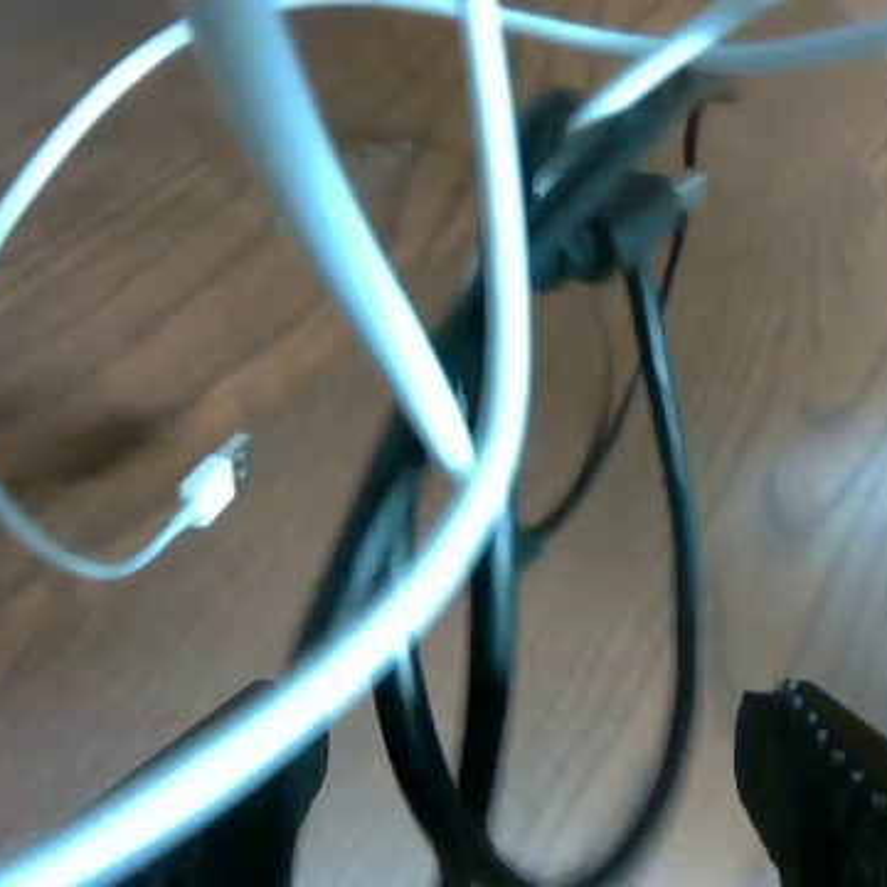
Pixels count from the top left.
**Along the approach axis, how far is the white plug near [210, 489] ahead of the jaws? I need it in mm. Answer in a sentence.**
I'd say 144 mm.

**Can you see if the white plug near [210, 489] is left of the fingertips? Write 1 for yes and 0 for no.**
1

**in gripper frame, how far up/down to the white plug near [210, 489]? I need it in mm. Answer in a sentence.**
Move the gripper 49 mm down.

